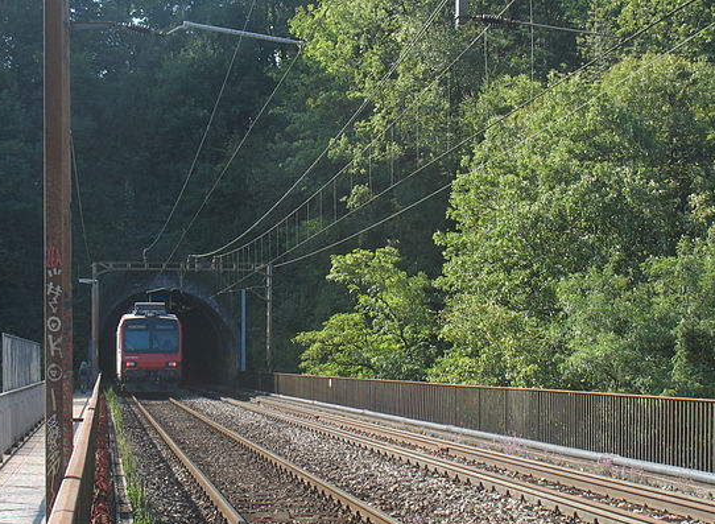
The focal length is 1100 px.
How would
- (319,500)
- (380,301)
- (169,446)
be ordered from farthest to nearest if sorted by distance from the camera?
1. (380,301)
2. (169,446)
3. (319,500)

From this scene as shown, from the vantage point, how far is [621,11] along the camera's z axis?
42554 mm

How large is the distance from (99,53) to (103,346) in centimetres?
1980

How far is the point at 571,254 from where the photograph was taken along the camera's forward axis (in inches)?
1197

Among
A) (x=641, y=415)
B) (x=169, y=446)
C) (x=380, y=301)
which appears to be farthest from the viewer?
(x=380, y=301)

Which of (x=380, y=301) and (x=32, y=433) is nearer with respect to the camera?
(x=32, y=433)

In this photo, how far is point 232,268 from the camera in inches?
2133

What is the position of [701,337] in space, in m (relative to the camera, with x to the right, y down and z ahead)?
(7.91, 1.73, 25.04)

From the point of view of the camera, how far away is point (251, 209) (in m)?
64.2

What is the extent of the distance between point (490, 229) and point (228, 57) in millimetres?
40710

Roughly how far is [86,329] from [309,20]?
22.2 m

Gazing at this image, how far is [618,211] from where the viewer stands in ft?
97.1

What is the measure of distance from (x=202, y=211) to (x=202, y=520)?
53.9 m

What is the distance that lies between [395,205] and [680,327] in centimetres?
2923

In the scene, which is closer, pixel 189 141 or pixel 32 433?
pixel 32 433

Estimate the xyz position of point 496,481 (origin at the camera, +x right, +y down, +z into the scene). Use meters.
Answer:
(1.92, 3.02, 15.16)

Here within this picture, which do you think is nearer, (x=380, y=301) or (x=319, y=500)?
(x=319, y=500)

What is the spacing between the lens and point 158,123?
2702 inches

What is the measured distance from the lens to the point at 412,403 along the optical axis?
93.1 feet

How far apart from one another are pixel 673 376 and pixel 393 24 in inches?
1296

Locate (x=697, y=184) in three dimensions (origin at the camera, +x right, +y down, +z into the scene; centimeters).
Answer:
(906, -207, 2892)

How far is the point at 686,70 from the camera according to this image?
31.4 metres

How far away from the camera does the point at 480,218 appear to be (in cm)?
3544
